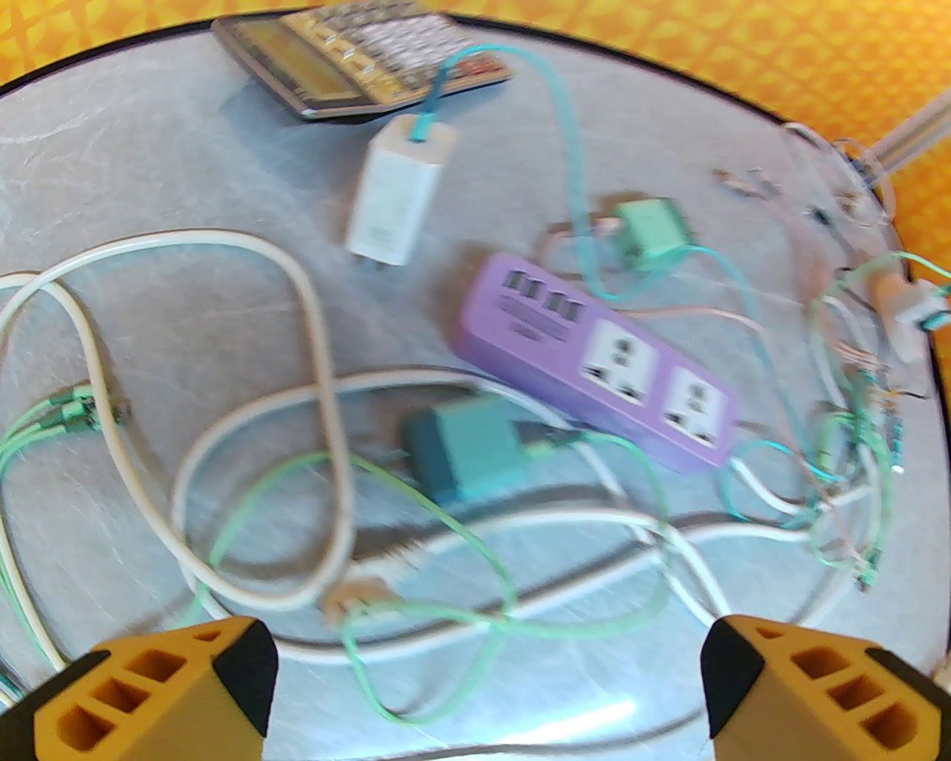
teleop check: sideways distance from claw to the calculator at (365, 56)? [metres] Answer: 0.06 metres left.
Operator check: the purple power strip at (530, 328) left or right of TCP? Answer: Right.
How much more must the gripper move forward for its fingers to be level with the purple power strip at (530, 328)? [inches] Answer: ~6 inches.
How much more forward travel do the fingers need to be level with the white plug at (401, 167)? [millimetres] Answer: ~152 millimetres.
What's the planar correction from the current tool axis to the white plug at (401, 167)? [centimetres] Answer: 2 centimetres left, 8 centimetres up.
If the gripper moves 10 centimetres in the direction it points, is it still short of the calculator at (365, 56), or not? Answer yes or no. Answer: Yes.
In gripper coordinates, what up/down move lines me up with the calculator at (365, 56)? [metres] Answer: 0.16 metres up.
